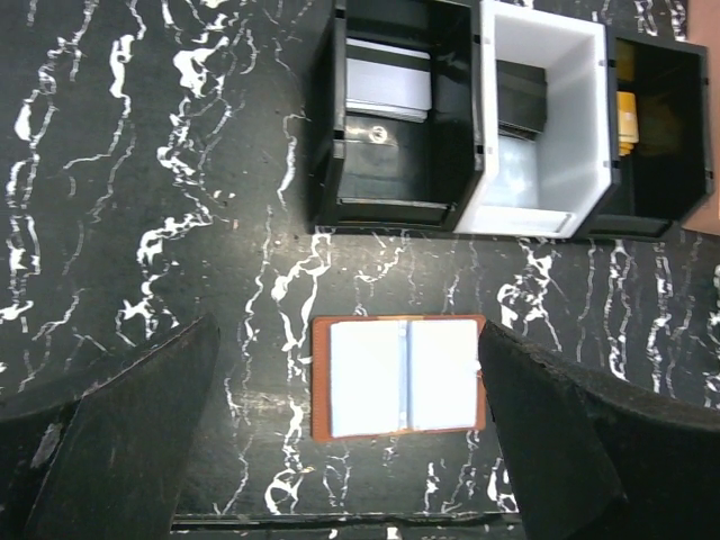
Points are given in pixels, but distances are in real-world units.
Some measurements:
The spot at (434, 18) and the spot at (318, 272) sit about 23.1 cm from each other.
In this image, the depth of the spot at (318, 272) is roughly 37.7 cm.
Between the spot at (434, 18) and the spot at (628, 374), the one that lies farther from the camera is the spot at (628, 374).
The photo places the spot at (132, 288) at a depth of 33.7 cm.
